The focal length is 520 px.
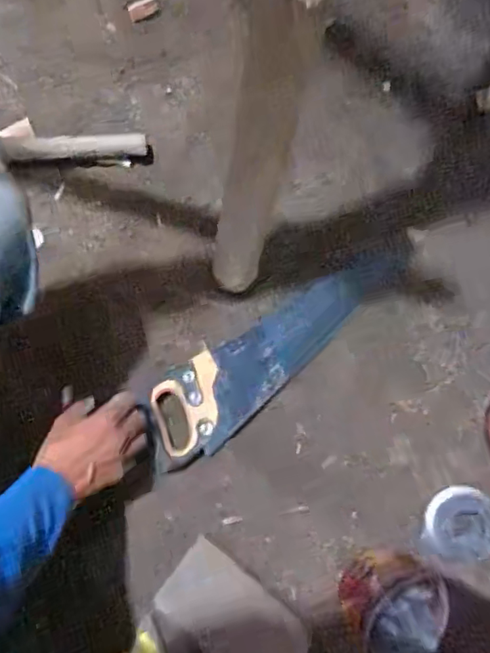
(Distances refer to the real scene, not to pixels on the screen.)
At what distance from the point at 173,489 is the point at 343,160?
0.54 m

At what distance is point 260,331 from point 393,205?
0.892 feet

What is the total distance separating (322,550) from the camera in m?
0.68

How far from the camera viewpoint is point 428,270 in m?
0.78

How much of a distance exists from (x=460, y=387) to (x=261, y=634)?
0.42 metres

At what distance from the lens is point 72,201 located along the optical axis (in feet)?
2.39

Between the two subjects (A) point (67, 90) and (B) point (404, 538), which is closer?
(B) point (404, 538)

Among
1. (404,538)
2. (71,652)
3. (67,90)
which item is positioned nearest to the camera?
(71,652)

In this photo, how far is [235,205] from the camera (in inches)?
30.19

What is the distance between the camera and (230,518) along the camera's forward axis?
2.225 feet

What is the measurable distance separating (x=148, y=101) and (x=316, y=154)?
267 mm

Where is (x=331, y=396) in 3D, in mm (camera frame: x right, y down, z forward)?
(120, 100, 752)

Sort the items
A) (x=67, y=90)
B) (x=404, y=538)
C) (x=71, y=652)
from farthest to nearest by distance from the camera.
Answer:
(x=67, y=90) > (x=404, y=538) > (x=71, y=652)

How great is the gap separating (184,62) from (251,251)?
0.32m

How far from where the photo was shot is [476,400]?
2.474 feet

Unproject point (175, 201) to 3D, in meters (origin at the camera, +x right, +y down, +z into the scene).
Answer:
(-0.103, -0.182, 0.758)

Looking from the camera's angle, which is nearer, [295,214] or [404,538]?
[404,538]

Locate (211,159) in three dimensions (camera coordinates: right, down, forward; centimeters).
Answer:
(-5.2, -24.6, 77.2)

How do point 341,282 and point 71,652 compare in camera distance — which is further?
point 341,282

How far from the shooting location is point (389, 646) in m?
0.64

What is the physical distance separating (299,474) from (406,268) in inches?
13.10

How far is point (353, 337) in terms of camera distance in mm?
766

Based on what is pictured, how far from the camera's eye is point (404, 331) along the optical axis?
766mm
